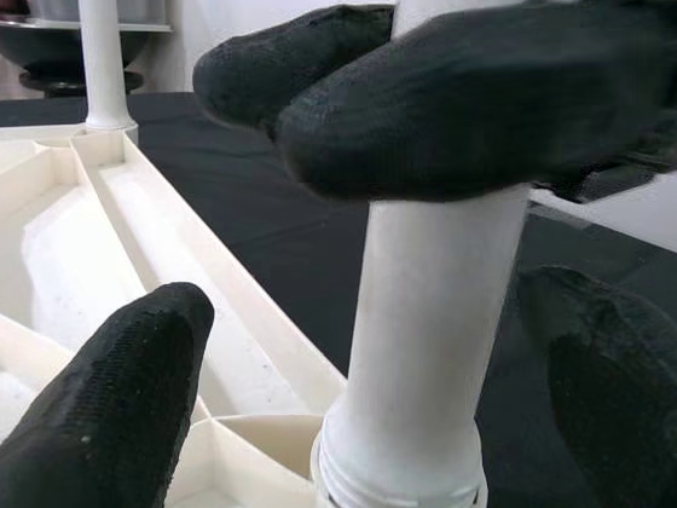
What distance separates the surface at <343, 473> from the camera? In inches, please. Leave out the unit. 5.0
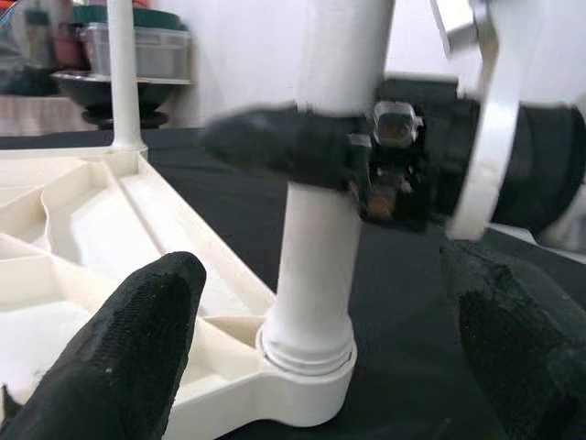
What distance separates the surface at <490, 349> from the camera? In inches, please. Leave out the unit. 3.0
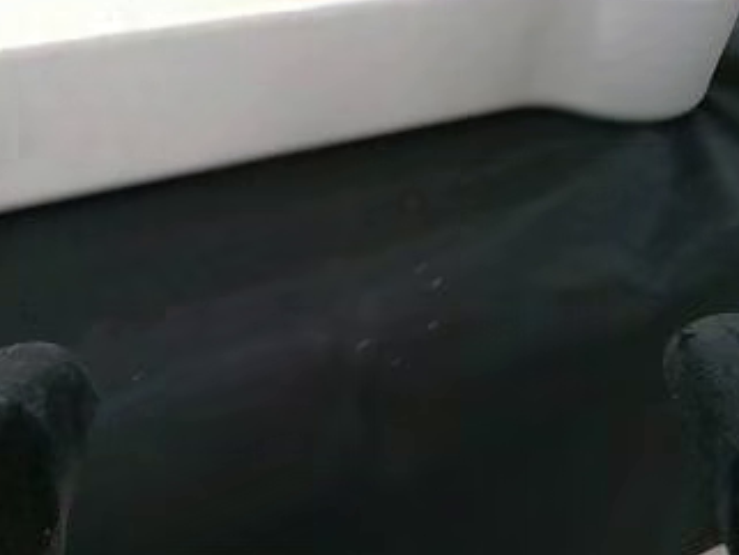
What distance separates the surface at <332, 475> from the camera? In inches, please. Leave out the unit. 7.2
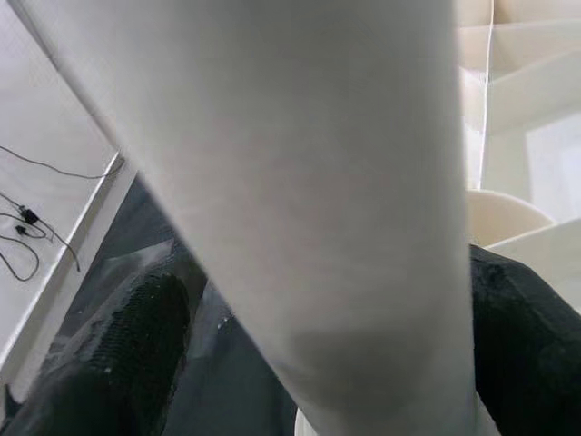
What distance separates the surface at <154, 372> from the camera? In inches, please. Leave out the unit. 2.7
